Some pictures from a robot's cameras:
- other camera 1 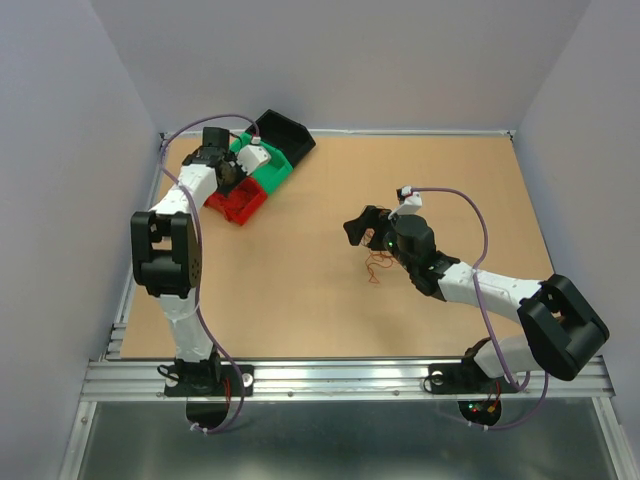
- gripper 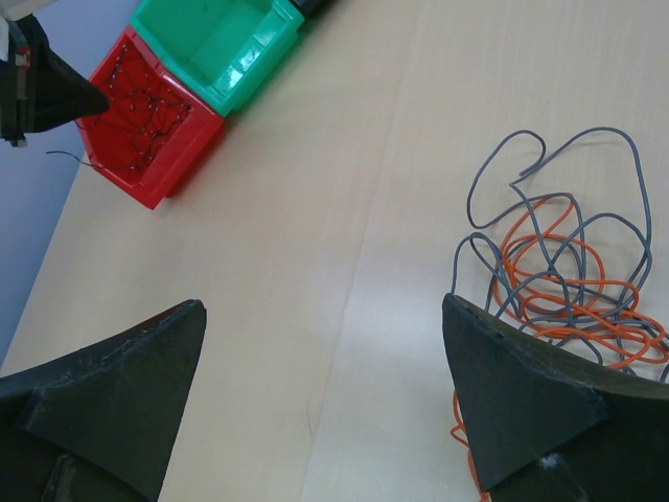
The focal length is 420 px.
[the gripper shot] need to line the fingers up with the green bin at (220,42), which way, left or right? left
